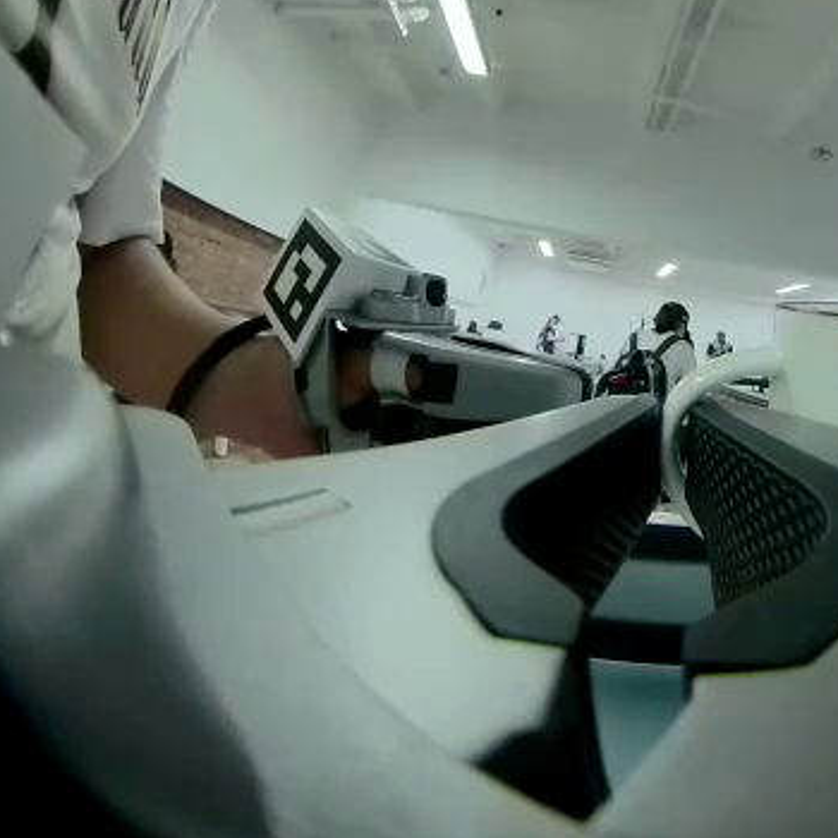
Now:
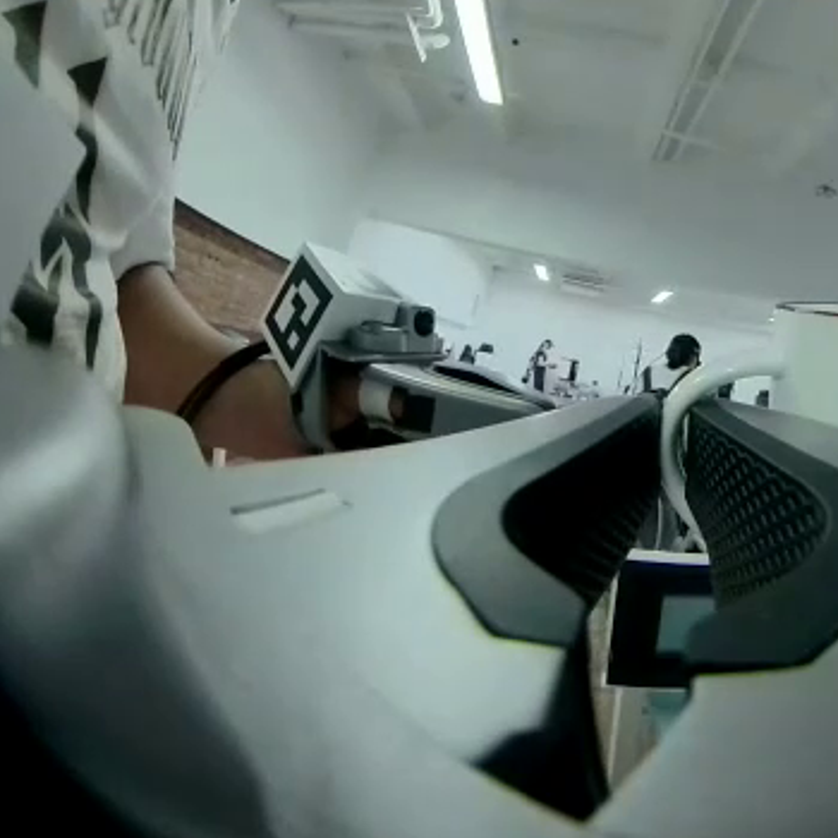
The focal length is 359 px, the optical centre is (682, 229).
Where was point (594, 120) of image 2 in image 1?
[584, 89]
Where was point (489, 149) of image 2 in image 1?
[481, 123]
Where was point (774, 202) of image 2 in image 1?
[771, 168]
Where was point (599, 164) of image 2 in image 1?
[591, 133]
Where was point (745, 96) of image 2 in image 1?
[736, 58]
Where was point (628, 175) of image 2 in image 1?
[621, 144]
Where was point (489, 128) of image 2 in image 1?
[480, 101]
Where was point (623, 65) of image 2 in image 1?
[608, 30]
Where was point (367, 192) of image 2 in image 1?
[363, 172]
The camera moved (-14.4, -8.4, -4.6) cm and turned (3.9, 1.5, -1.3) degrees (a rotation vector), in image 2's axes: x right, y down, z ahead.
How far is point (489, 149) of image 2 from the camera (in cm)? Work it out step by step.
In image 1: (481, 123)
Lens distortion: too large to triangulate
Depth ≈ 336.0 cm
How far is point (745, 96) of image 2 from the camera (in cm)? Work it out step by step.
In image 1: (736, 58)
Lens distortion: too large to triangulate
Depth ≈ 303.7 cm
